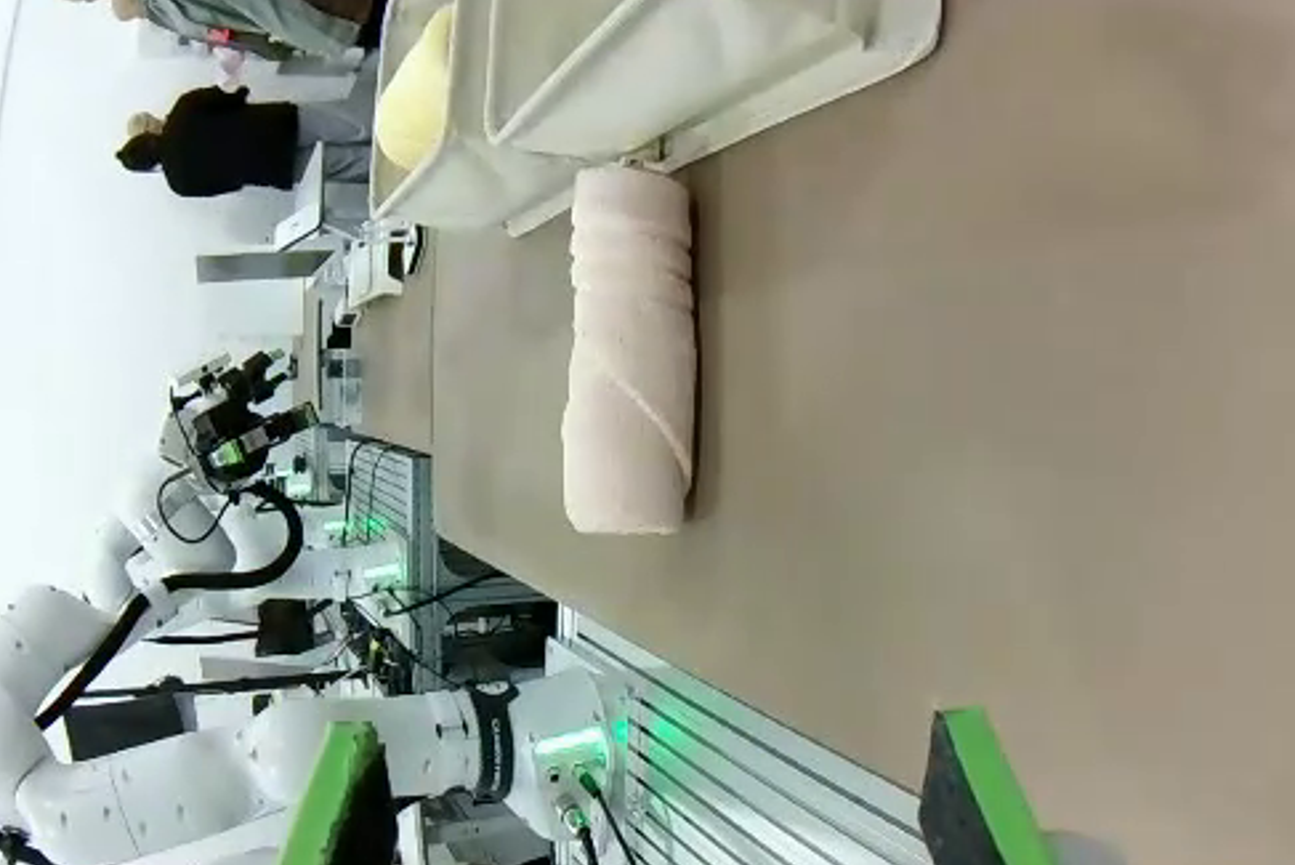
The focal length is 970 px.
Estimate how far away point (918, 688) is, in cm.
40.6
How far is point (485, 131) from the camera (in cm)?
58.6
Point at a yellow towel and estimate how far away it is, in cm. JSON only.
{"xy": [413, 102], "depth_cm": 73.4}
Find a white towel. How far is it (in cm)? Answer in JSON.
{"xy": [631, 264], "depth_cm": 53.6}
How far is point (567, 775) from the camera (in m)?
1.006
